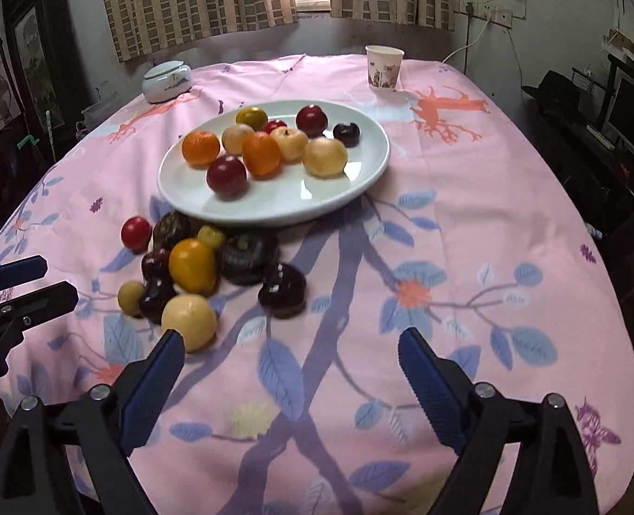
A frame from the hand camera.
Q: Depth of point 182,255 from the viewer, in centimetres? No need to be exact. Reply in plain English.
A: Looking through the camera, point 182,255 is about 19 centimetres away.
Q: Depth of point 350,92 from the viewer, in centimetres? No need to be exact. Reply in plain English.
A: Looking through the camera, point 350,92 is about 46 centimetres away.
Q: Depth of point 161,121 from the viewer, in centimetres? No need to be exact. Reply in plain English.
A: Looking through the camera, point 161,121 is about 46 centimetres away.
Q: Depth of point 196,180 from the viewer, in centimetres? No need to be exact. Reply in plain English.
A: Looking through the camera, point 196,180 is about 30 centimetres away.
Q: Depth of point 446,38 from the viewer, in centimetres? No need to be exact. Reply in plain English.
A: Looking through the camera, point 446,38 is about 83 centimetres away.
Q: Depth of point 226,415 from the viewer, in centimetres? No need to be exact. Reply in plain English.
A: Looking through the camera, point 226,415 is about 15 centimetres away.
